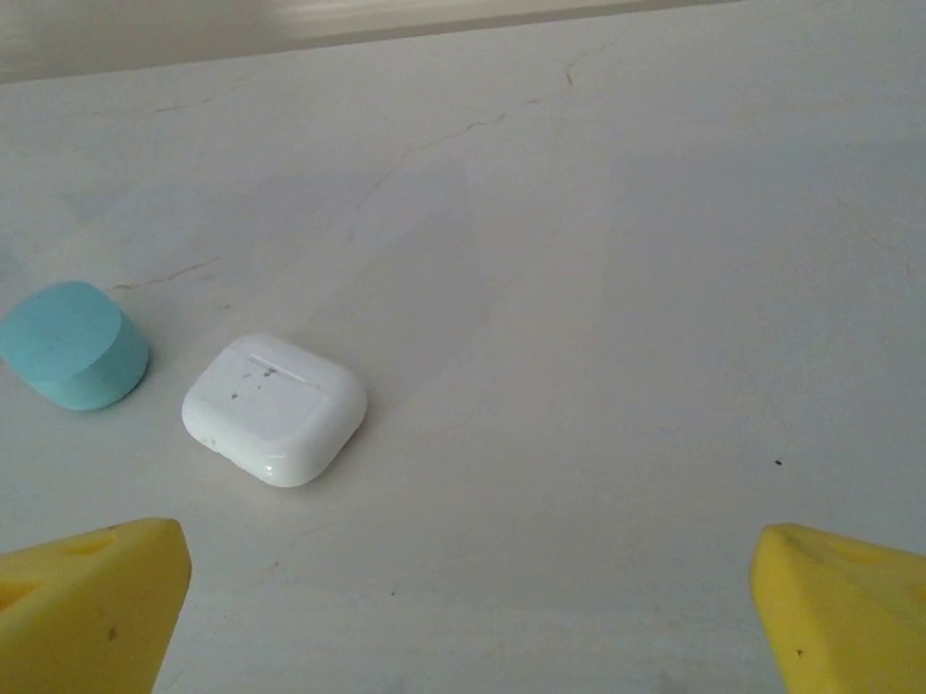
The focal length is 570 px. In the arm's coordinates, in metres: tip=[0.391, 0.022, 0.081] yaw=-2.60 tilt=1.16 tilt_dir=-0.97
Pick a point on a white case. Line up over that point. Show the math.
White case: at (271, 405)
Spot straight below the gripper: (500, 644)
Gap right in the image ≈ -0.069 m
Gap up in the image ≈ 0.065 m
Image right, in the arm's axes = (cos(yaw), sin(yaw)) = (cos(-2.60), sin(-2.60)) = (-0.857, -0.516)
Image up, in the arm's axes = (-sin(yaw), cos(yaw)) = (0.516, -0.857)
Move = gap right · image right + gap up · image up = -0.069 · (-0.857, -0.516) + 0.065 · (0.516, -0.857) = (0.093, -0.020) m
Target = tip + move = (0.391, 0.022) + (0.093, -0.020) = (0.484, 0.002) m
Length of the move = √(0.093² + (-0.020)²) = 0.095 m
Lined up to begin with (within 0.02 m)? 0.095 ≥ 0.02, so no
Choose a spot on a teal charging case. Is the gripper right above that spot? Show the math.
Teal charging case: at (68, 340)
Spot straight below the gripper: (500, 644)
Gap right in the image ≈ -0.152 m
Gap up in the image ≈ 0.096 m
Image right, in the arm's axes = (cos(yaw), sin(yaw)) = (cos(-2.60), sin(-2.60)) = (-0.857, -0.516)
Image up, in the arm's axes = (-sin(yaw), cos(yaw)) = (0.516, -0.857)
Move = gap right · image right + gap up · image up = -0.152 · (-0.857, -0.516) + 0.096 · (0.516, -0.857) = (0.180, -0.004) m
Target = tip + move = (0.391, 0.022) + (0.180, -0.004) = (0.571, 0.018) m
Length of the move = √(0.180² + (-0.004)²) = 0.180 m
Lined up (within 0.02 m)? 0.180 ≥ 0.02, so no
